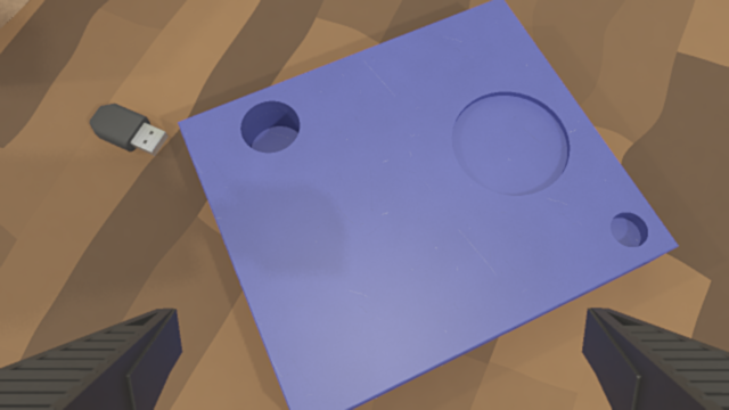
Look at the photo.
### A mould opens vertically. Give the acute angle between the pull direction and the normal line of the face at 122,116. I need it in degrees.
~1°

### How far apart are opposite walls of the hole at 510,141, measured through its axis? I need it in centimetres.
~5 cm

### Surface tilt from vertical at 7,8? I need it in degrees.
~0°

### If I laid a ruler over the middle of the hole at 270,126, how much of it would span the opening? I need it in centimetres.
~3 cm

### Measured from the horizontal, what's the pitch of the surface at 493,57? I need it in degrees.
~0°

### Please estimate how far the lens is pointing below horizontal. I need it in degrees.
~68°

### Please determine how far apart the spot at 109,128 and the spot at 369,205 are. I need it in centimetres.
~13 cm

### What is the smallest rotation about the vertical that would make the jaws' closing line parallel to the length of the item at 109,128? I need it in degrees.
~25°

